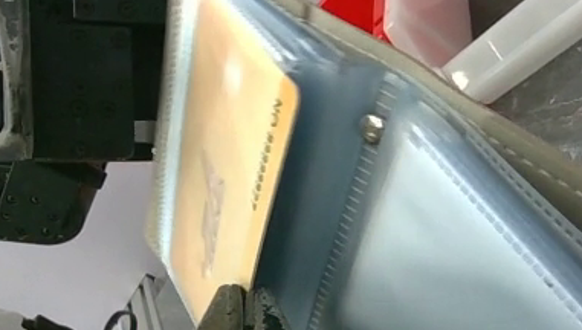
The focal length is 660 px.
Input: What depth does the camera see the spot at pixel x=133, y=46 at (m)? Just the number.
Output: 0.245
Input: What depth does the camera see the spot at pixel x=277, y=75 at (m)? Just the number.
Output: 0.131
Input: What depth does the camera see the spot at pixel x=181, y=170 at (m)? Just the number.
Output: 0.184
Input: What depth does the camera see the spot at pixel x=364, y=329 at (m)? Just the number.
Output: 0.128
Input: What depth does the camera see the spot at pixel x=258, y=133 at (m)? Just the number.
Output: 0.139
